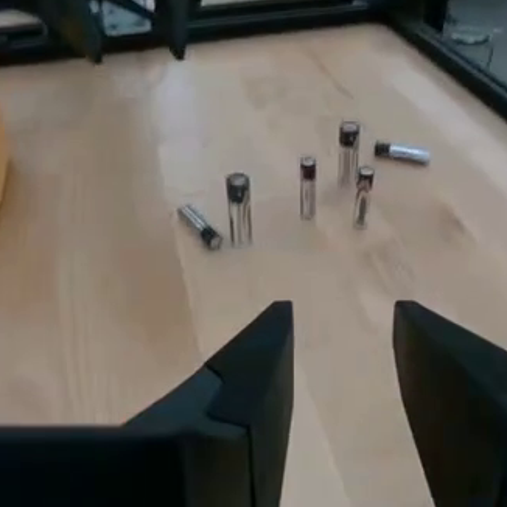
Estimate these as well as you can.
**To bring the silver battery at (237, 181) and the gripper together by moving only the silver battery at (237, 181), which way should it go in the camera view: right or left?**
right

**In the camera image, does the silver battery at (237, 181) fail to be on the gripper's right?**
yes

